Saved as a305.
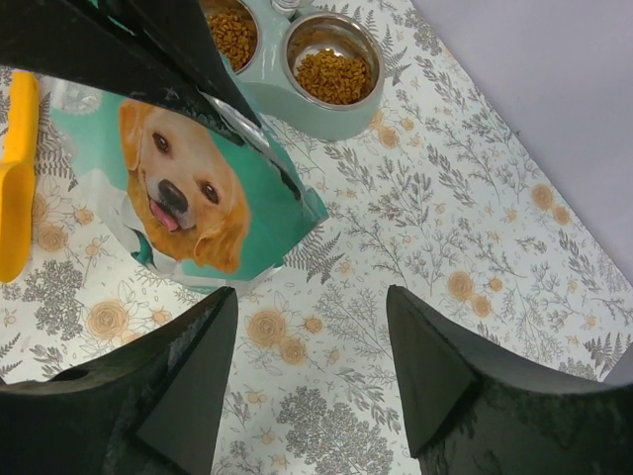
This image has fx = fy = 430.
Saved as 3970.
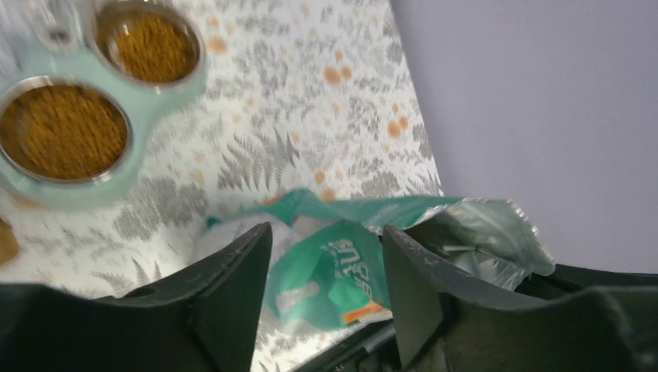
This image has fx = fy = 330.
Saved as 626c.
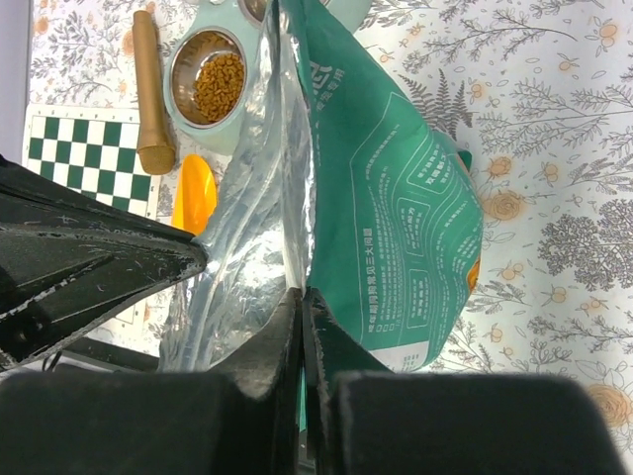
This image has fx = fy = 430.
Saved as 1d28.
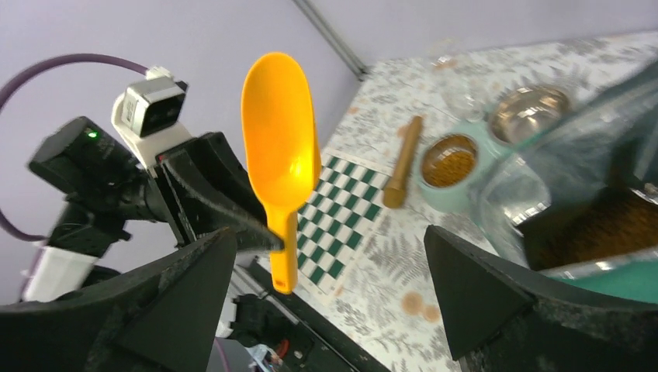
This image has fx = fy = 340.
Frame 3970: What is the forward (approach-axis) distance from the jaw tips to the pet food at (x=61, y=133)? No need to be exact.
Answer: 21 cm
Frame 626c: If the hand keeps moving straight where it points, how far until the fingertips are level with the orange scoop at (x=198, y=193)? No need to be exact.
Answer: 31 cm
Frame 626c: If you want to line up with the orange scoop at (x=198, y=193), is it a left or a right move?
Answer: Left
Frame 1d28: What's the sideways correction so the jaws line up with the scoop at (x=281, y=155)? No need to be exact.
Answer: Left 4 cm
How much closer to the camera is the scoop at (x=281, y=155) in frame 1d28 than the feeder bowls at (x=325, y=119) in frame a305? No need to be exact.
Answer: 26 cm
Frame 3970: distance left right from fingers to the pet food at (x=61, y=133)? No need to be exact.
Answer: Left 30 cm
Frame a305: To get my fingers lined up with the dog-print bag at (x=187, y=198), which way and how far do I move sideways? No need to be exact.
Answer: Left 7 cm
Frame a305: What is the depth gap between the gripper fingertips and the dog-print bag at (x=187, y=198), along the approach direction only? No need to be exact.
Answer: 9 cm
